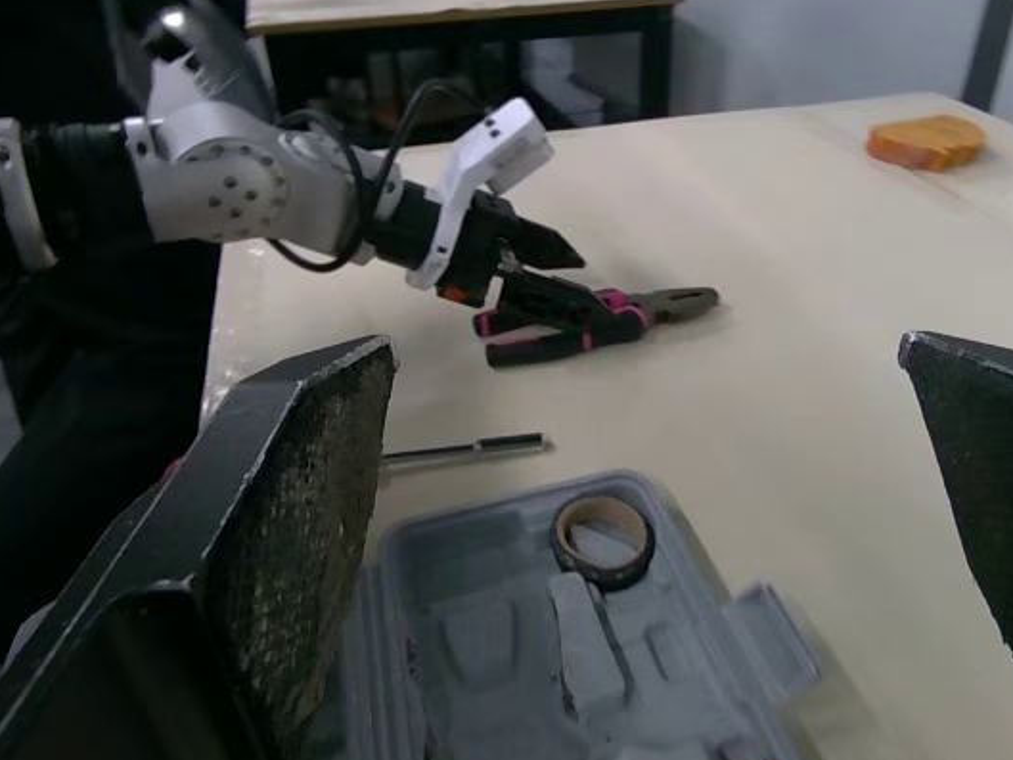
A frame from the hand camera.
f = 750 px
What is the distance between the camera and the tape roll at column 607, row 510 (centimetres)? 32.6 cm
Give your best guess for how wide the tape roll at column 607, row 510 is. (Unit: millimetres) 42 mm
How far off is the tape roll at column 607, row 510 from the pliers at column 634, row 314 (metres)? 0.147 m
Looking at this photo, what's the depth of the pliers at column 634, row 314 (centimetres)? 44.3 cm
